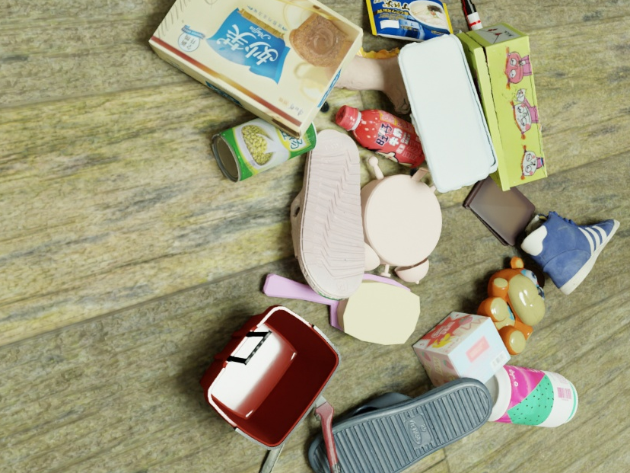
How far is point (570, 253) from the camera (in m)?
1.139
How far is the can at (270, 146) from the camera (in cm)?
89.6
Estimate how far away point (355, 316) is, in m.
0.935
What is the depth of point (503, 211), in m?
1.133
